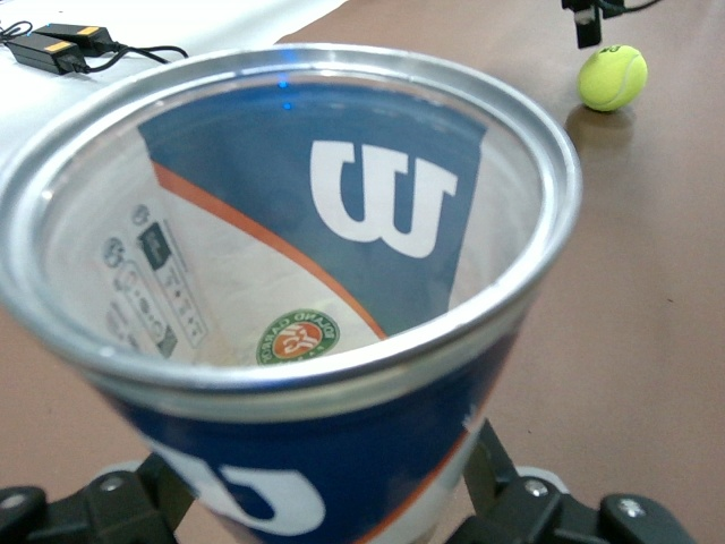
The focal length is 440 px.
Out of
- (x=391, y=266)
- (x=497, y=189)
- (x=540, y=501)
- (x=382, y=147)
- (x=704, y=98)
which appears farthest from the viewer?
(x=704, y=98)

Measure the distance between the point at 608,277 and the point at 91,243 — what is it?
1.074 ft

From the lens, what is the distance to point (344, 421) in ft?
0.24

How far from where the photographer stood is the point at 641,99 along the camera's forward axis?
51.8 cm

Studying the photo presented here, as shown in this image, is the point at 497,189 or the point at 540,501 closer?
the point at 540,501

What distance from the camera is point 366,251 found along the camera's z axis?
17.1cm

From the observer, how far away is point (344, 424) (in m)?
0.07

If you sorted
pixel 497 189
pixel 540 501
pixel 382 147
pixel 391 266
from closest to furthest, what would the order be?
pixel 540 501
pixel 497 189
pixel 382 147
pixel 391 266

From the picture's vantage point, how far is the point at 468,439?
108mm

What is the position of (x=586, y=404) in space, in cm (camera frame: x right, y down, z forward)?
(12.9, 7.4, 25.5)

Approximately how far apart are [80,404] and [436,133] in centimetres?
26.2

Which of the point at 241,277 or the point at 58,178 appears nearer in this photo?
the point at 58,178

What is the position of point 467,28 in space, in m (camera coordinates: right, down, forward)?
(0.161, -0.395, 0.694)

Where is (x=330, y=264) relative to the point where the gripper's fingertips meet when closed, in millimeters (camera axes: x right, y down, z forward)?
(-4, -67, 13)

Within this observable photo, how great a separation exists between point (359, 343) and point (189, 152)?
99 mm

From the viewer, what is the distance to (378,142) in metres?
0.14

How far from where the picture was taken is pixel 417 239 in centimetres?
15.8

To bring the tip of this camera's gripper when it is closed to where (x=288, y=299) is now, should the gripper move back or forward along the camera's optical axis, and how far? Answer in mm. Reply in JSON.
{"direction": "forward", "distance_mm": 20}

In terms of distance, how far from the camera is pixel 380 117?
14.0cm

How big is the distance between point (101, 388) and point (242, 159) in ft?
0.32

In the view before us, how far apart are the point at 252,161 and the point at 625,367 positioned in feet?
0.83

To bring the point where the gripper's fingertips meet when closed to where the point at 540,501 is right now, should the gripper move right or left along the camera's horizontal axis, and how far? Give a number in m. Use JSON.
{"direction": "right", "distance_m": 0.051}

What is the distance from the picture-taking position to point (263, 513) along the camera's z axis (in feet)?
0.31

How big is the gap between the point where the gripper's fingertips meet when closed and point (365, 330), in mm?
46

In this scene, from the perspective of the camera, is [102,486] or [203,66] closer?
[102,486]

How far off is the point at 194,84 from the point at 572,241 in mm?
310

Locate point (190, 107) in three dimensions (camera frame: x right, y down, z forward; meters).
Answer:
(-0.054, -0.052, 0.133)
